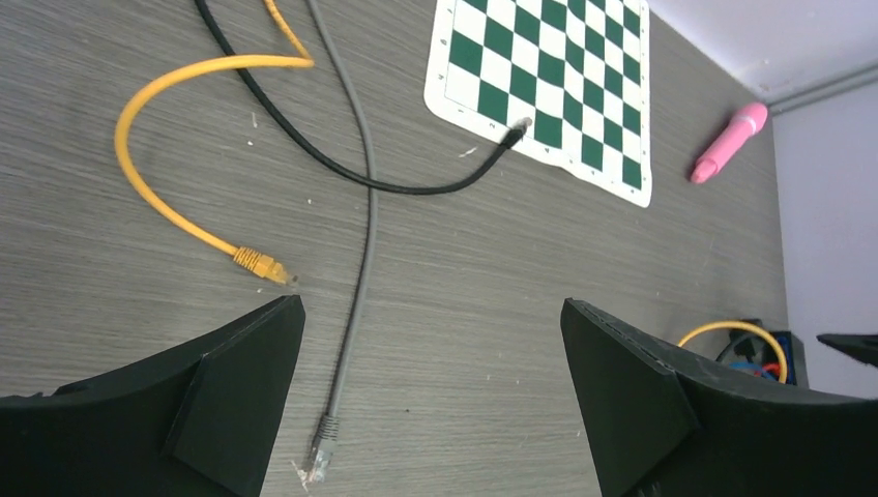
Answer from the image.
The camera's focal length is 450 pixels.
Fingertips to the yellow plug, what's the distance (cm)? Roughly is fine.
18 centimeters
